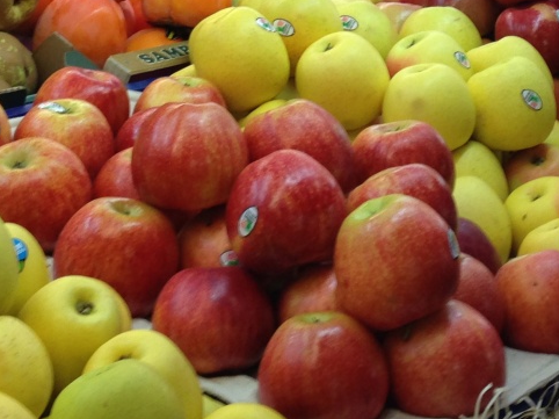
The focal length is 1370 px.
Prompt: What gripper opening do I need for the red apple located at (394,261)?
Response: 71 millimetres

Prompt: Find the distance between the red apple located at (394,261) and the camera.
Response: 716 millimetres

